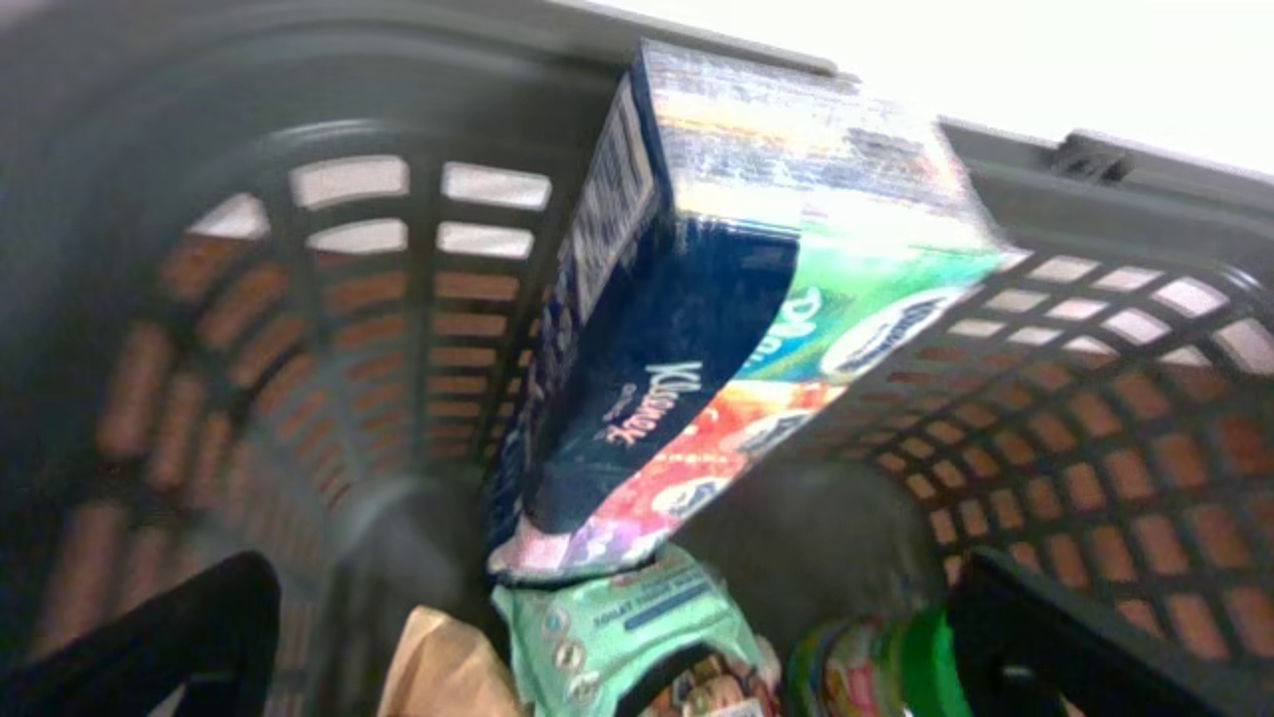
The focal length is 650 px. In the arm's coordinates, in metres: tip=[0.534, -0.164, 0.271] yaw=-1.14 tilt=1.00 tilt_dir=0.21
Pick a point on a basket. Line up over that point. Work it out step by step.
Basket: pixel (285, 222)
Going straight down, the gripper lands at: (464, 668)
Gap right in the image ~ -0.074 m
Gap up in the image ~ 0.088 m
Image right, in the arm's axes = (cos(yaw), sin(yaw)) = (cos(-1.14), sin(-1.14)) = (0.418, -0.909)
Image up, in the arm's axes = (-sin(yaw), cos(yaw)) = (0.909, 0.418)
Move = gap right * image right + gap up * image up = -0.074 * (0.418, -0.909) + 0.088 * (0.909, 0.418) = (0.049, 0.104) m
Target = tip + move = (0.534, -0.164) + (0.049, 0.104) = (0.583, -0.060) m
Length of the move = sqrt(0.049**2 + 0.104**2) = 0.115 m
Lined up already (within 0.02 m)? 0.115 >= 0.02, so no
